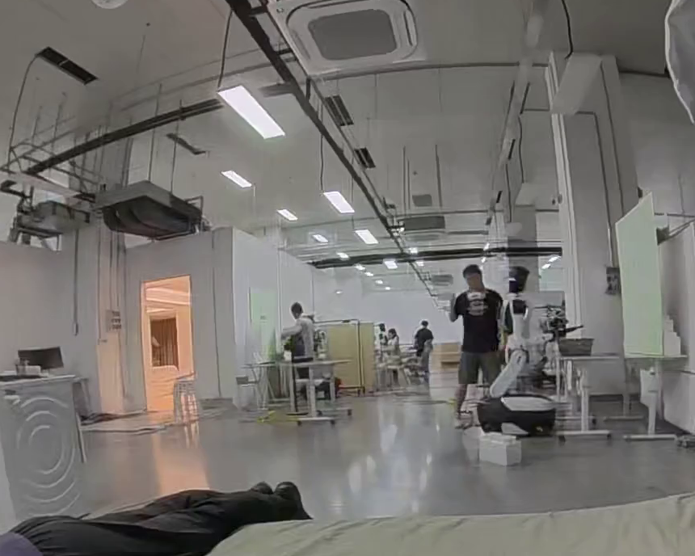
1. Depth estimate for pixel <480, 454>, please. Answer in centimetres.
314 cm or so.
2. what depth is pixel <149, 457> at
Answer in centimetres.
The depth is 413 cm.
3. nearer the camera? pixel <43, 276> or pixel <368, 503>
Pixel <368, 503>.
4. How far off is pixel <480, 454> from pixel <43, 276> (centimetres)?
717 cm or so.
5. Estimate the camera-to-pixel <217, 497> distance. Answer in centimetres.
About 104 cm.
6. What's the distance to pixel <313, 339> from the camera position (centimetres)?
The camera is 674 cm from pixel <313, 339>.
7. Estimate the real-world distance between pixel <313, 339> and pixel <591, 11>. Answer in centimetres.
The distance is about 580 cm.
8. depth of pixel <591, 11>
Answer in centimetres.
464 cm or so.
